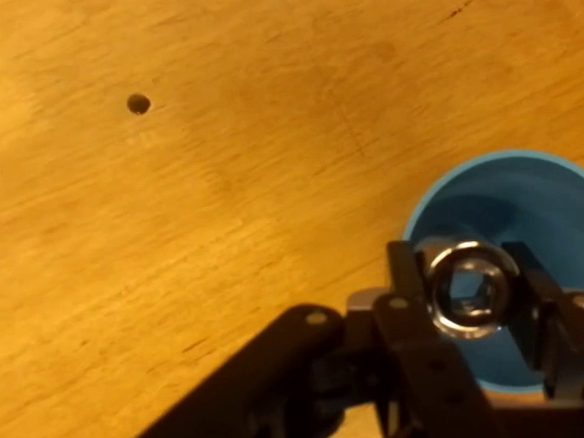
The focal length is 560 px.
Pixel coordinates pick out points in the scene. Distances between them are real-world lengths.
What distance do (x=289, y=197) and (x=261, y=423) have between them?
168mm

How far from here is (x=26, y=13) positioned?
26.4 centimetres

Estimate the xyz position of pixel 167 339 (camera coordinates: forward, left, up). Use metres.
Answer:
(0.259, 0.055, -0.054)

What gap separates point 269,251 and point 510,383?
124mm

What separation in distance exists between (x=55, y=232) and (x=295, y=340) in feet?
0.60

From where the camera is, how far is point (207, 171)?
259 millimetres

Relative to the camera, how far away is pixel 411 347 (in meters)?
0.10

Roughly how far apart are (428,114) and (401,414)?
182 mm

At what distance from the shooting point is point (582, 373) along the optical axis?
0.315 ft

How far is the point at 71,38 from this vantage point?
0.26 metres

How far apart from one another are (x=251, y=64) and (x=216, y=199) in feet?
0.21

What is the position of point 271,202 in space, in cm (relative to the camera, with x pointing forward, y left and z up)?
(25.7, 0.9, 0.7)

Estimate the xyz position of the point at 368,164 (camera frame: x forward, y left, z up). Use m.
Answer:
(0.255, -0.036, 0.025)

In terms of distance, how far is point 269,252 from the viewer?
257 mm

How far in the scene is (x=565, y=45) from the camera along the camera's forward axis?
9.86 inches

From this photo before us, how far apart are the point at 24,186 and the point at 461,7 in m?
0.21

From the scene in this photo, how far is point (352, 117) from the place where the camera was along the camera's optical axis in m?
0.26

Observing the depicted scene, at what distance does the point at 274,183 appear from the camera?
257 mm
